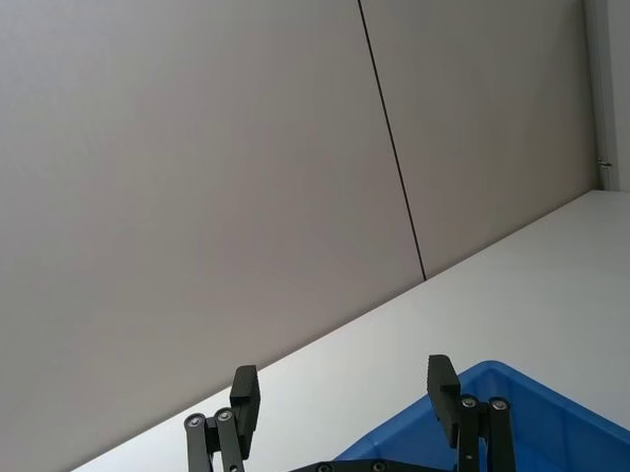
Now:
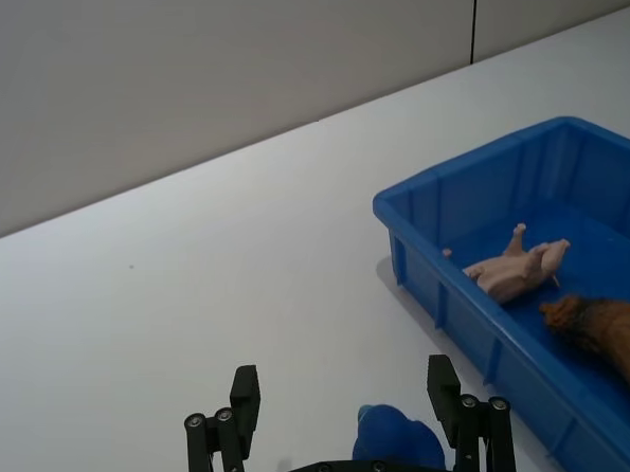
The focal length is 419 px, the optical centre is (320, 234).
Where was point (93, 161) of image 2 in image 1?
[73, 431]
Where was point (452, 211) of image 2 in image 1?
out of view
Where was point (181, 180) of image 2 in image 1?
[157, 439]
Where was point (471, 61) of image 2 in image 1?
[424, 277]
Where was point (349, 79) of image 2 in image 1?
[314, 314]
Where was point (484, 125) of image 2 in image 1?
[438, 349]
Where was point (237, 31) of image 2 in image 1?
[207, 295]
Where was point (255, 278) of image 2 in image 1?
out of view
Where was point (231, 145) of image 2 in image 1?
[208, 392]
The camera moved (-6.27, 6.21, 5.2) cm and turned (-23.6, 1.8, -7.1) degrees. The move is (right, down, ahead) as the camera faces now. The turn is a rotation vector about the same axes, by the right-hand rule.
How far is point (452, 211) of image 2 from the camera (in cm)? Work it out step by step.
In image 1: out of view, so can't triangulate
Depth by eye ≈ 30.7 cm
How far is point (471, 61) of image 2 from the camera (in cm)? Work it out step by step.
In image 1: (424, 277)
Lens distortion: small
Corrected for the turn = (424, 277) rotated by (23.6, -1.8, 7.1) degrees = (418, 113)
Parallax in x = 418 − 471 = -53 px
Pixels from centre = 418 − 320 = 98 px
Depth = (focal length × move right − pixels from centre × move ahead) / parallax = (419 × (-6.27) − 98 × 5.2) / (-53) = (-2627.13 − 509.6) / (-53) = -3136.73 / (-53) = 59.2 cm
